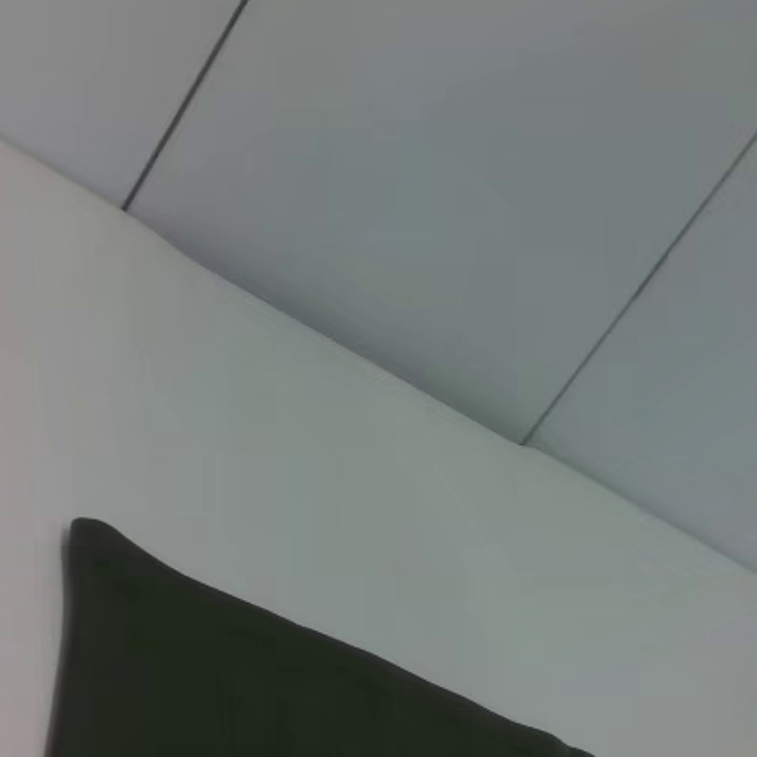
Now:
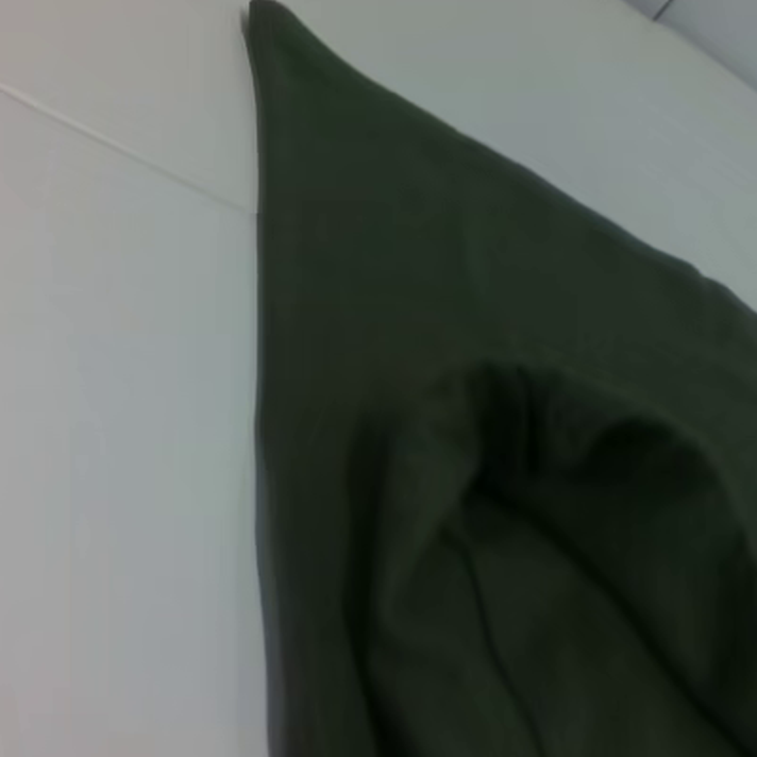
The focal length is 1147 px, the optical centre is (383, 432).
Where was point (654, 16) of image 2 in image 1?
[521, 440]
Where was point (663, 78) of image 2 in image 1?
[532, 506]
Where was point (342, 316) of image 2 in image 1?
out of view
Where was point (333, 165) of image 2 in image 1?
[141, 700]
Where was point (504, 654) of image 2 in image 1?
out of view
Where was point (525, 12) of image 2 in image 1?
[388, 462]
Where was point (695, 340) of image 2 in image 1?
out of view
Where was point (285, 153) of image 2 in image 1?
[85, 697]
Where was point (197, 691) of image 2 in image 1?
out of view
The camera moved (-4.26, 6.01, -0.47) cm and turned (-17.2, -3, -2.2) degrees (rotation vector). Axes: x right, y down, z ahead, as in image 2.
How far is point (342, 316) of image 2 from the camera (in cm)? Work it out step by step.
Same point in image 1: out of view, so can't triangulate
Depth by eye ≈ 33.0 cm
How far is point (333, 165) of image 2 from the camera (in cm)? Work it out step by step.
Same point in image 1: (141, 700)
Lens distortion: small
Corrected for the turn = (141, 700) rotated by (17.2, 3, 2.2) degrees = (205, 342)
Disparity in y = 342 − 165 = 177 px
Pixels from centre = 342 − 432 = -90 px
Depth = (focal length × move down − pixels from centre × move ahead) / disparity = (1147 × 6.01 − (-90) × (-0.47)) / 177 = (6893.47 − 42.3) / 177 = 6851.17 / 177 = 38.7 cm
